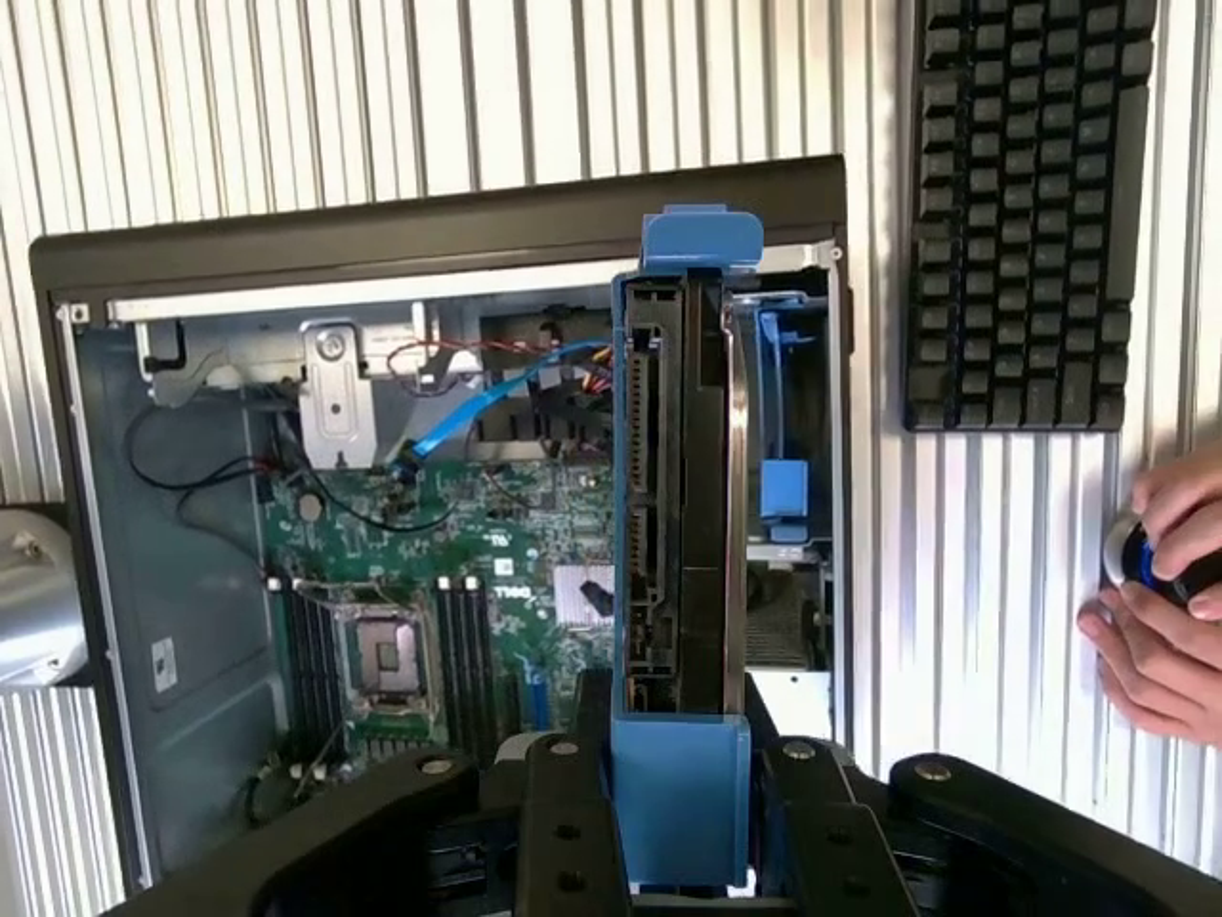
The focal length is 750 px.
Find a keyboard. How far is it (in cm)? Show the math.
Pixel: (1033, 96)
Opposite edges: (914, 210), (1137, 219)
Size in the image = √((1137 - 914)² + (219 - 210)²) = 223 px
True size ≈ 12.0 cm
Depth = focal length × true size / size in the image = 750 × 12.0 / 223 = 40.4 cm
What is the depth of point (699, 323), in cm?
11.8
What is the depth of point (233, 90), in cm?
54.6
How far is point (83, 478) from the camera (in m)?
0.410
